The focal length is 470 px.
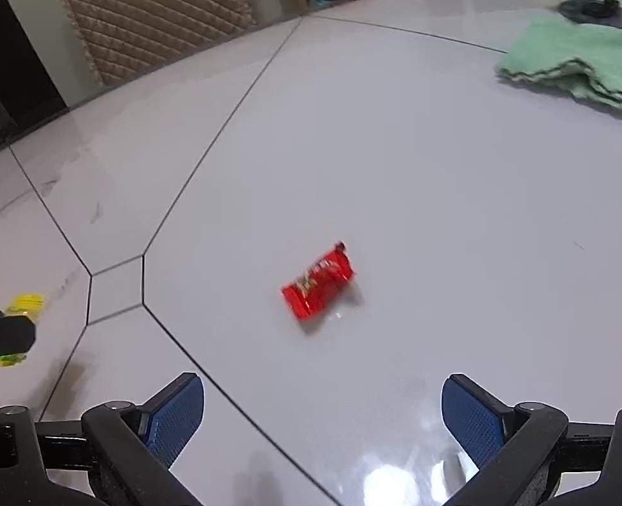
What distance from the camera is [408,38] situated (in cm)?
44.0

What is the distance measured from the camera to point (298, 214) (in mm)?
305

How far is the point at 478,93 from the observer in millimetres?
349

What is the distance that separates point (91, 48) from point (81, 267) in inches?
36.63

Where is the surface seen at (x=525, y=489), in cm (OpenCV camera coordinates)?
(3.3, 3.7, 6.2)

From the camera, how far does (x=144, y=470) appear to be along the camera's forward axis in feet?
0.223

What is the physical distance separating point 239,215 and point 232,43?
32.4cm

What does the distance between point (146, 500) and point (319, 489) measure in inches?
5.83

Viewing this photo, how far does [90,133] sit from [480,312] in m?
0.452

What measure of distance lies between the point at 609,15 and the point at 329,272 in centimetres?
44.6

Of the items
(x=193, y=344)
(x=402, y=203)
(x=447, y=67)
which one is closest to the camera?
(x=193, y=344)

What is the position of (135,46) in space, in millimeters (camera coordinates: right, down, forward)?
(-435, -510, 1044)

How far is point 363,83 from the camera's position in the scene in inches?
15.64

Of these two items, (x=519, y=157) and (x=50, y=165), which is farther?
(x=50, y=165)

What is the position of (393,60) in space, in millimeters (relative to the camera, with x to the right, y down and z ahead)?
(76, -180, 414)

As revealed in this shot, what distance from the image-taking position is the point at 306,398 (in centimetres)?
22.0

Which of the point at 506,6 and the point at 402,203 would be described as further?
the point at 506,6

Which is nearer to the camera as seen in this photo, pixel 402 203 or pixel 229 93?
pixel 402 203

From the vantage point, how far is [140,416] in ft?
0.316

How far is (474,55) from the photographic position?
39.1cm

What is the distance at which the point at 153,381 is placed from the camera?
9.77 inches

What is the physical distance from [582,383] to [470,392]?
4.38 inches

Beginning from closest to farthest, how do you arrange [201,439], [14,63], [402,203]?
1. [201,439]
2. [402,203]
3. [14,63]
